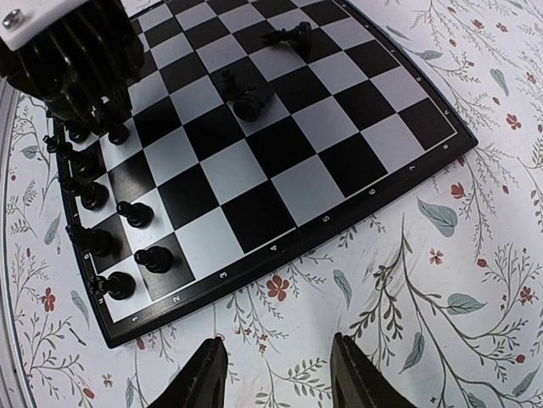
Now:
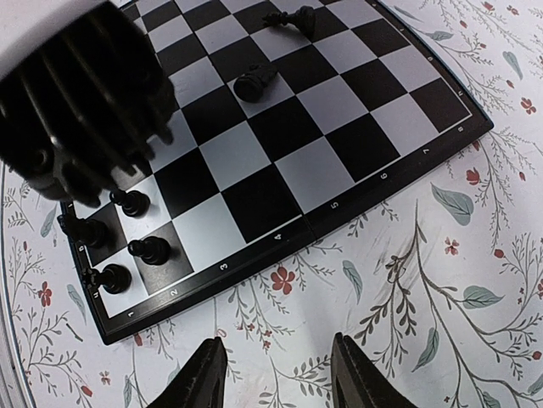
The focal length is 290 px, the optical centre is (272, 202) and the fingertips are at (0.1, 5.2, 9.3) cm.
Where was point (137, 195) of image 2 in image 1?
[142, 208]
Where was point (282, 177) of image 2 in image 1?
[277, 192]
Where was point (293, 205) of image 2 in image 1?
[287, 218]
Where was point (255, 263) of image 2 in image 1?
[252, 272]
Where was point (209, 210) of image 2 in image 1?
[209, 222]
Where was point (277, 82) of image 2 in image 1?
[274, 102]
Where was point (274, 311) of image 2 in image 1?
[269, 316]
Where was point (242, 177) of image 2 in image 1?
[240, 192]
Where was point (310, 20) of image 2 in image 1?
[309, 36]
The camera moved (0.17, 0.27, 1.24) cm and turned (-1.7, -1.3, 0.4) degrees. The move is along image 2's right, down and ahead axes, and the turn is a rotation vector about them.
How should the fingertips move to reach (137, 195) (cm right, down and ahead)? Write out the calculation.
Match in image 1: (142, 208)
Lens distortion: small
With the camera's turn undone = (142, 208) rotated by (1.7, 1.3, -0.4) degrees = (150, 200)
Disparity in x = 150 − 137 = 13 px
Pixels from centre = 150 − 272 = -122 px
Depth = (focal length × move right − pixels from centre × move ahead) / disparity = (290 × 0.17 − (-122) × 1.24) / 13 = (49.3 − (-151.28)) / 13 = 200.58 / 13 = 15.4 cm
Right of the camera ≈ -7.8 cm
Down from the camera ≈ -0.4 cm
Offset = (right, down, depth) − fingertips = (-7.8, -0.4, 15.4) − (0.1, 5.2, 9.3) = (-7.9, -5.6, 6.1) cm
If I closed now, would that point be between the fingertips? no
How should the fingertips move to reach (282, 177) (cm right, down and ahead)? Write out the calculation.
Match in image 1: (277, 192)
Lens distortion: small
With the camera's turn undone = (277, 192) rotated by (1.7, 1.3, -0.4) degrees = (283, 183)
Disparity in y = 183 − 177 = 6 px, too small to triangulate
Depth ≈ 15.2 cm
Right of the camera = (x − centre x) × depth / focal length = (282 − 272) × 15.2 / 290 = 0.5 cm
Down from the camera = (y − centre y) × depth / focal length = (177 − 202) × 15.2 / 290 = -1.3 cm
Offset = (right, down, depth) − fingertips = (0.5, -1.3, 15.2) − (0.1, 5.2, 9.3) = (0.4, -6.5, 5.9) cm
If I closed now, would that point be between the fingertips? no
